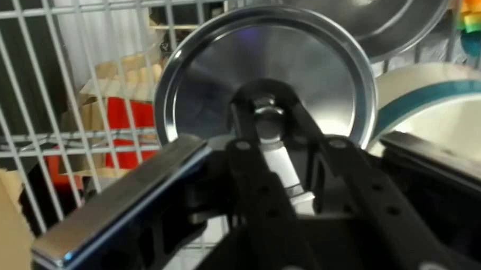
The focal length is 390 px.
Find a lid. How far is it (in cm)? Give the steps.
Pixel: (277, 42)
Edge pixels: (162, 73), (373, 77)
Span in the image = sqrt((373 - 162)^2 + (77 - 73)^2) = 211 px
Actual span: about 10.6 cm
Depth = focal length * actual span / span in the image = 390 * 10.6 / 211 = 19.6 cm
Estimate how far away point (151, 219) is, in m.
0.099
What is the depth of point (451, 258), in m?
0.074
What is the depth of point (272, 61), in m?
0.196
